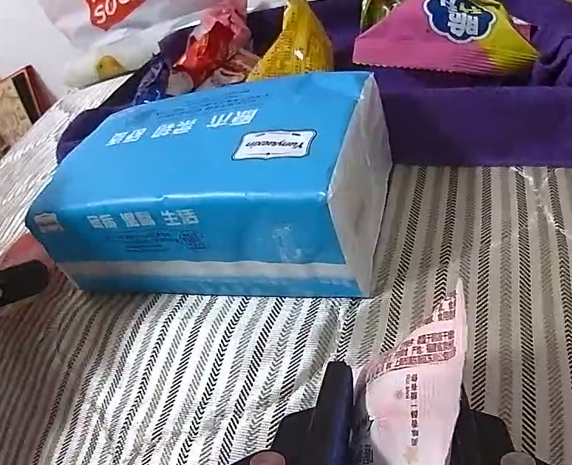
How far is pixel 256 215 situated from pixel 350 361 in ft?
0.192

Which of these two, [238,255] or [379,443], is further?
[238,255]

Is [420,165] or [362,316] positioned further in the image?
[420,165]

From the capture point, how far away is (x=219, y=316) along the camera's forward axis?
0.184 m

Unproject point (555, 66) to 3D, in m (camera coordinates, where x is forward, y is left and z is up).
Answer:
(0.194, -0.133, 0.089)

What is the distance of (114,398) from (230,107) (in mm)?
127

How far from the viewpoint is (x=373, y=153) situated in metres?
0.182

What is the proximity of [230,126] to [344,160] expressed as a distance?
0.171 feet

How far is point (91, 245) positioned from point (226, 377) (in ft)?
0.277

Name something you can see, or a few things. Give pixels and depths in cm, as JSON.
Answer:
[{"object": "blue tissue pack", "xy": [222, 195], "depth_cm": 14.6}, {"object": "pale pink snack packet", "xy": [429, 372], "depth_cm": 8.5}, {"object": "purple towel", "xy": [495, 121], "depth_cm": 18.8}]

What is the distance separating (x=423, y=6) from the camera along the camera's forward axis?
0.697ft

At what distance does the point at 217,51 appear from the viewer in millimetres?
314

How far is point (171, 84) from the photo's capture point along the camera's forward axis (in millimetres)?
303

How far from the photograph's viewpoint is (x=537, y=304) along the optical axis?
0.142 m

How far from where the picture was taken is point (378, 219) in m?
0.187

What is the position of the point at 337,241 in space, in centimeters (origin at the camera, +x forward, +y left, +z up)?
(14.4, -1.6, -0.3)

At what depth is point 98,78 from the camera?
1.670ft

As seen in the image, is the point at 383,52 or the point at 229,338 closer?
the point at 229,338
